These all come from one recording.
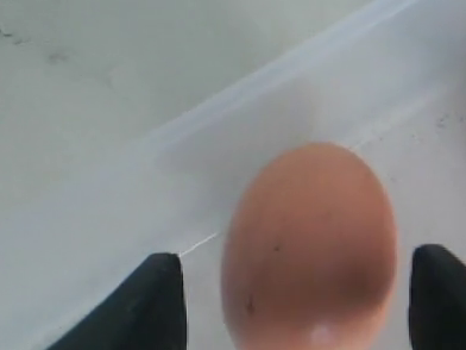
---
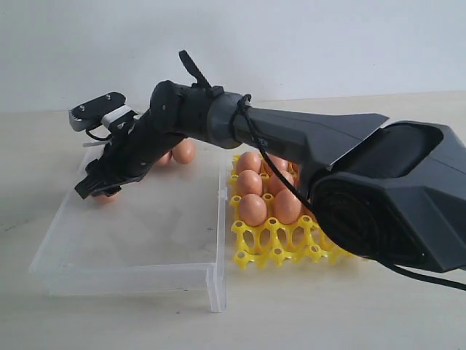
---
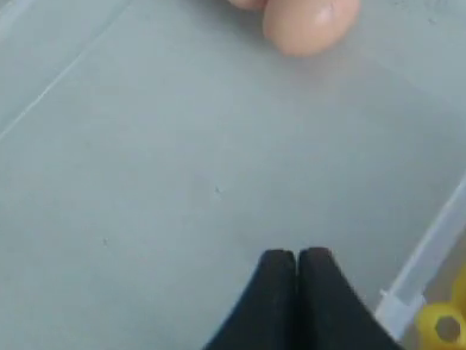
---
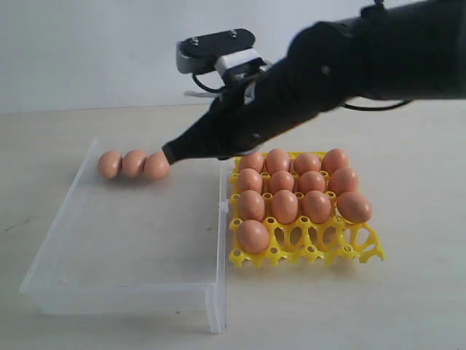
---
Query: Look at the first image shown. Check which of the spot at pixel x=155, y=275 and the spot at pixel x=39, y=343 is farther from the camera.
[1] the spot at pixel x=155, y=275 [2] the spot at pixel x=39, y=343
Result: 2
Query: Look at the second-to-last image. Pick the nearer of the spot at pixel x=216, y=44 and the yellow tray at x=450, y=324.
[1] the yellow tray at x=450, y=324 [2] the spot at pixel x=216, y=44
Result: 1
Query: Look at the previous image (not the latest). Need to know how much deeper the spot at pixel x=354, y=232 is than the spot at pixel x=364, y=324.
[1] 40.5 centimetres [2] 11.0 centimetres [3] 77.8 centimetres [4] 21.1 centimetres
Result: 4
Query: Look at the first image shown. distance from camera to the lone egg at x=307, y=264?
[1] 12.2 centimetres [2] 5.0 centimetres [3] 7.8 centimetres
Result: 1
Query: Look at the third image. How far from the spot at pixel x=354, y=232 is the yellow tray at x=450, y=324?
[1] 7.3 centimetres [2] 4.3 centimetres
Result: 1
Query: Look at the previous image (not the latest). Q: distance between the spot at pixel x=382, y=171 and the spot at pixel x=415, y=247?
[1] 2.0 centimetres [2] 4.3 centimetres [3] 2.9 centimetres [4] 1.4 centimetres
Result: 2
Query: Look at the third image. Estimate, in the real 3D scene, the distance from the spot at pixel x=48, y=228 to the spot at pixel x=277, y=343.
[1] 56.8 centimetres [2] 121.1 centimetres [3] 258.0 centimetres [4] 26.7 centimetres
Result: 4
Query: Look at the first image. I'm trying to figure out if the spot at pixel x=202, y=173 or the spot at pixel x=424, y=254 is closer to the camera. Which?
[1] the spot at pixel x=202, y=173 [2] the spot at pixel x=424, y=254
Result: 2
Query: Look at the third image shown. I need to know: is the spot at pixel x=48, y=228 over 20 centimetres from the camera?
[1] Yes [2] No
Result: 1
